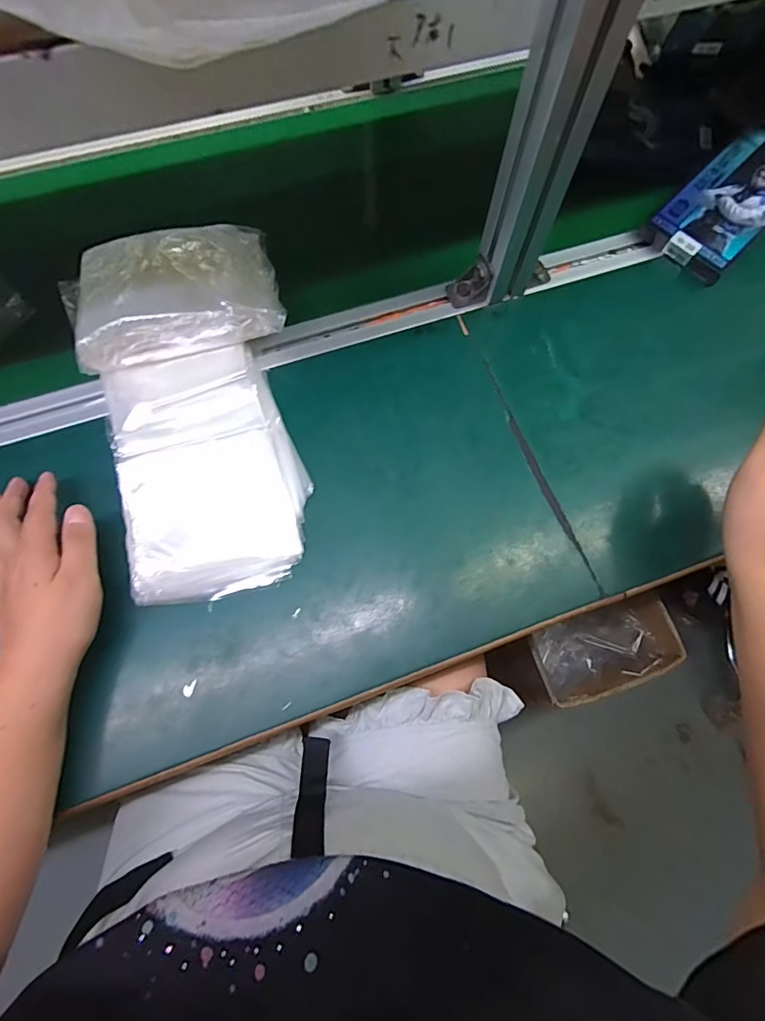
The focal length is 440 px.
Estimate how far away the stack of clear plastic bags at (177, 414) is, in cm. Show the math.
Edge pixels: (163, 230), (219, 599)
Physical size: about 31.6 cm
Apparent size = sqrt((219 - 163)^2 + (599 - 230)^2) = 373 px
Distance from the camera = focal length * physical size / apparent size = 440 * 31.6 / 373 = 37.3 cm
